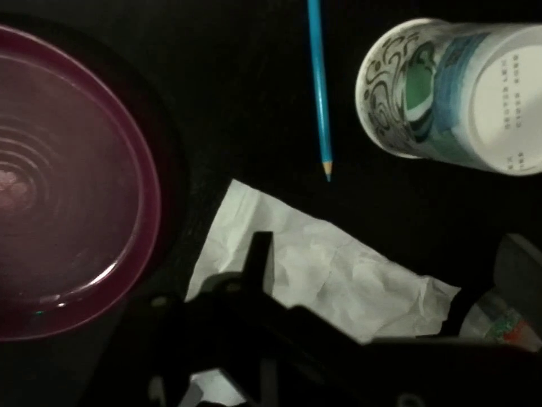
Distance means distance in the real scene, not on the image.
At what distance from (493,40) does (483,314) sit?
0.202 m

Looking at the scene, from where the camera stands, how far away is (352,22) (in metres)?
0.253

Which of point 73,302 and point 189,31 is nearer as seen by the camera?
point 189,31

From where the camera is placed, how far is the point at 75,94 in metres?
0.250

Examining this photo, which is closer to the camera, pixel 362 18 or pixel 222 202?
pixel 362 18

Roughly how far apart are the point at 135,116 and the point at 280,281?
0.146 m

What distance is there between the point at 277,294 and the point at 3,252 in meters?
0.178

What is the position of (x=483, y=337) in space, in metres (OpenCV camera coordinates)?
(0.147, 0.093, 0.276)

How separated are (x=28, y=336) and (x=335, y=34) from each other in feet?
0.881

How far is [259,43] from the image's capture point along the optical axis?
253 millimetres

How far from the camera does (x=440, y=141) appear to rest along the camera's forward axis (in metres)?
0.186

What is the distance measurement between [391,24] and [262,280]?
0.202 metres

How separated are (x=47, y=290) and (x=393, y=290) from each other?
0.767ft

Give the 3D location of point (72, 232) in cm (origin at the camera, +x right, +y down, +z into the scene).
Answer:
(-12.6, 1.8, 27.5)

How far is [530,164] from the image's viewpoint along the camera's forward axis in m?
0.175

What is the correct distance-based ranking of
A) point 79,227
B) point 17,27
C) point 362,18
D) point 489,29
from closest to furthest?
point 489,29 < point 17,27 < point 362,18 < point 79,227

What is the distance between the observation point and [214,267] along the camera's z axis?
0.278 metres

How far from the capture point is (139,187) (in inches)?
10.60

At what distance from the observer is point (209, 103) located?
261mm

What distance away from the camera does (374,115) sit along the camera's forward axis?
0.817 ft

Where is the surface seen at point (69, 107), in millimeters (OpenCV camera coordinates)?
(-117, -56, 252)

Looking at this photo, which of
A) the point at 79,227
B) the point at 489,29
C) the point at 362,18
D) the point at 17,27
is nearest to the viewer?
the point at 489,29

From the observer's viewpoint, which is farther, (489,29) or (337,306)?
(337,306)
